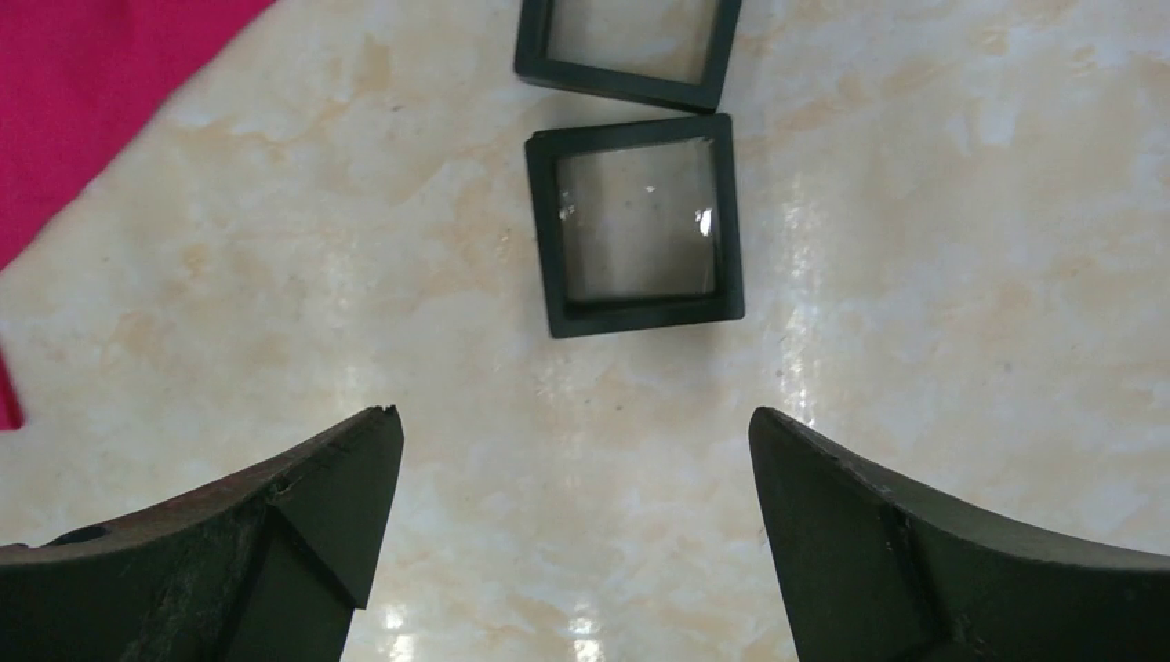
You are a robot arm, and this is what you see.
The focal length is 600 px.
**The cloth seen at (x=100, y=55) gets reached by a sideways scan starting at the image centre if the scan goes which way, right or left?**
left

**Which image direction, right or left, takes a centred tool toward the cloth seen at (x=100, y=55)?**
left

